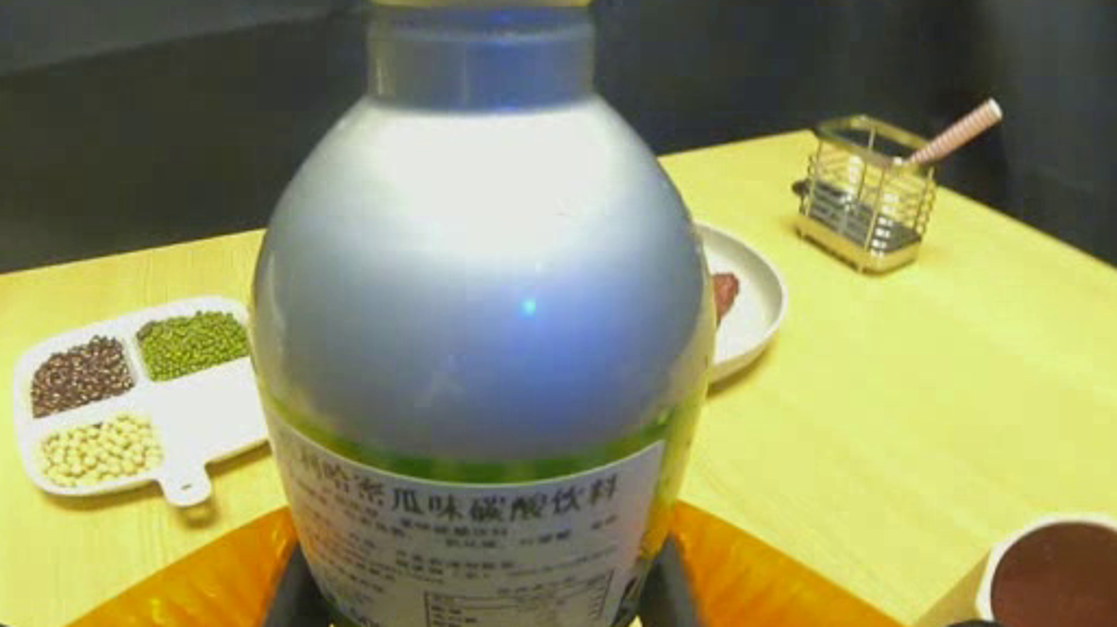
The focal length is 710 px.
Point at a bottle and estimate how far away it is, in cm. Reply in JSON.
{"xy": [480, 271], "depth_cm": 7.4}
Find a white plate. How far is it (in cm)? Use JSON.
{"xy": [752, 321], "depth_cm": 40.8}
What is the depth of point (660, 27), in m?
0.759
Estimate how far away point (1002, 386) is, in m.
0.340
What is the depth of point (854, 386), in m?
0.355
